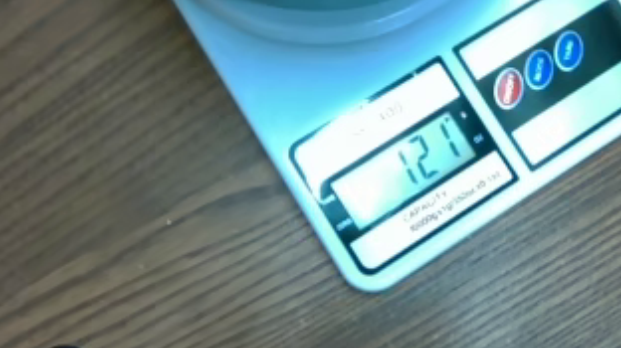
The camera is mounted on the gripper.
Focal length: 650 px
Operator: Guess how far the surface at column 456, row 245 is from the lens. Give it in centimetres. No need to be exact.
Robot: 24 cm or so.
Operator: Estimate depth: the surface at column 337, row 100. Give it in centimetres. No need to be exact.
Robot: 24 cm.
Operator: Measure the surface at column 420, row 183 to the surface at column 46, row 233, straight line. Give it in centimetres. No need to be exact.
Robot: It's about 14 cm.
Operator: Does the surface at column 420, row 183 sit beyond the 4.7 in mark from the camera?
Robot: yes
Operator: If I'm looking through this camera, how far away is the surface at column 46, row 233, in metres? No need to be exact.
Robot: Roughly 0.27 m.
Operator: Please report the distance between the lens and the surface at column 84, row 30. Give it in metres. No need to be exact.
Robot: 0.28 m.
